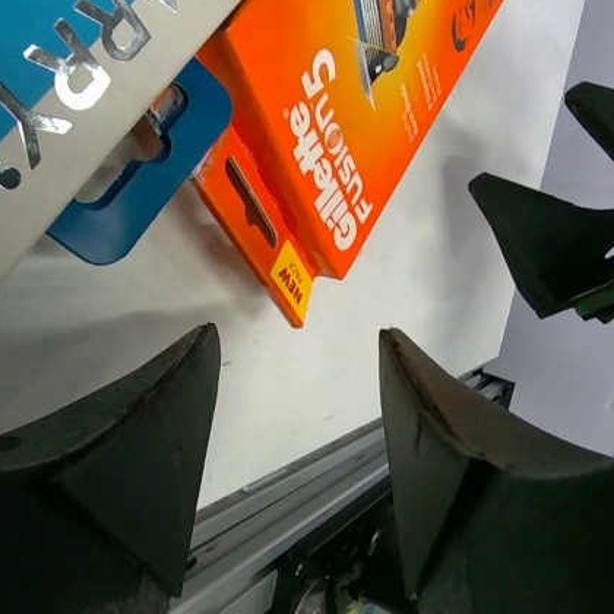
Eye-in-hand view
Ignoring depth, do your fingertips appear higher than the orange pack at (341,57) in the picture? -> No.
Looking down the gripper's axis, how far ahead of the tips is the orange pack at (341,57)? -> Estimated 7.7 cm.
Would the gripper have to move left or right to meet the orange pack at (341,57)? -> From what I can see, right.
